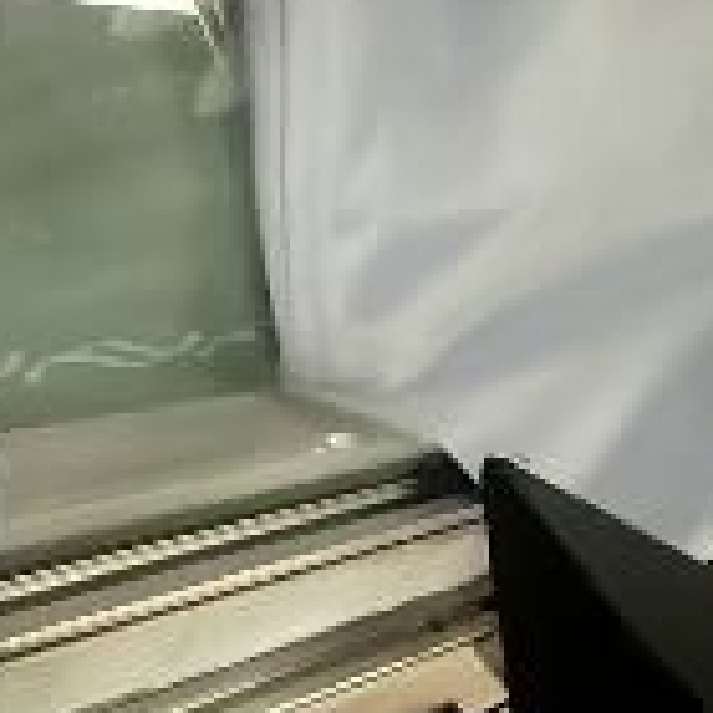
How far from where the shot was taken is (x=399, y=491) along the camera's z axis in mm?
361

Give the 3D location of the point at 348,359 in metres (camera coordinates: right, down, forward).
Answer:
(-0.002, 0.001, 0.281)

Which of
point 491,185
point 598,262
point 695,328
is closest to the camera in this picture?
point 491,185

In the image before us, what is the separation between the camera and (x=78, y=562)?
288mm

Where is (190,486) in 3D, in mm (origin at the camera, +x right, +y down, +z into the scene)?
(-39, 31, 290)

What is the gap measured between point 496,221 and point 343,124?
0.07m

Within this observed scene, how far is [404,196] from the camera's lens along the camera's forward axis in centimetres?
23.9

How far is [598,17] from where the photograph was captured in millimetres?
226

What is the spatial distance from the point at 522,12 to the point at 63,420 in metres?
0.12

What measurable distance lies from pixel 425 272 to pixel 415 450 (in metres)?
0.09

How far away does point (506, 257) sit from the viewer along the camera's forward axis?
0.929 ft

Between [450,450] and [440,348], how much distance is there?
0.06 metres

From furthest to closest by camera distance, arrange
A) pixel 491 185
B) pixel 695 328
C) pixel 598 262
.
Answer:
pixel 695 328 → pixel 598 262 → pixel 491 185

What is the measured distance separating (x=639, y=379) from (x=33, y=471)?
21.6 cm

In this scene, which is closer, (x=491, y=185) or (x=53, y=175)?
(x=53, y=175)

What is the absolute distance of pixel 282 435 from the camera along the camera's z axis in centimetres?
29.4

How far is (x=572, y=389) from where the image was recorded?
0.37m

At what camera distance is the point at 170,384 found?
0.817 feet

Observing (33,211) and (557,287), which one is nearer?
(33,211)

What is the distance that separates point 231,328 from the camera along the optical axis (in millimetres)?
244

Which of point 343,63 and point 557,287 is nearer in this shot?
point 343,63

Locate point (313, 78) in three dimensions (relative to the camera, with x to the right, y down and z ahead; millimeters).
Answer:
(-7, -45, 196)
